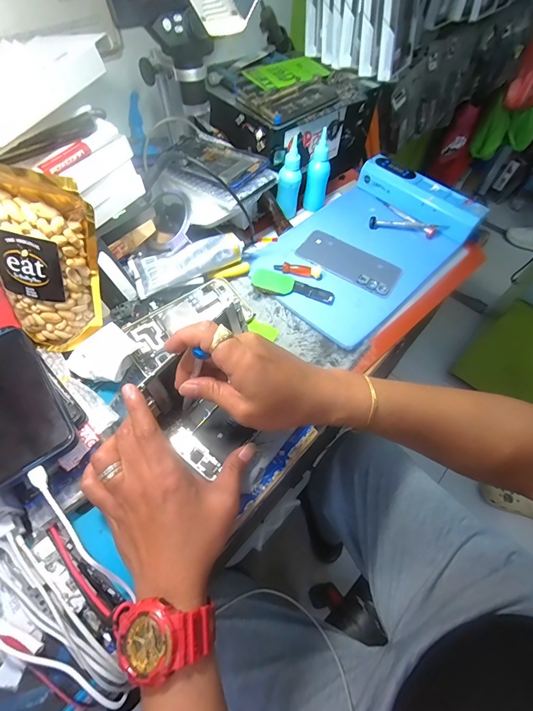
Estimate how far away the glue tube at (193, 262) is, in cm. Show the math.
Endpoints: (134, 280), (243, 243)
Actual size: about 15.1 cm
Apparent size = sqrt((243 - 134)^2 + (280 - 243)^2) = 115 px
Focal length: about 340 px
Distance = focal length * actual size / apparent size = 340 * 15.1 / 115 = 44.6 cm
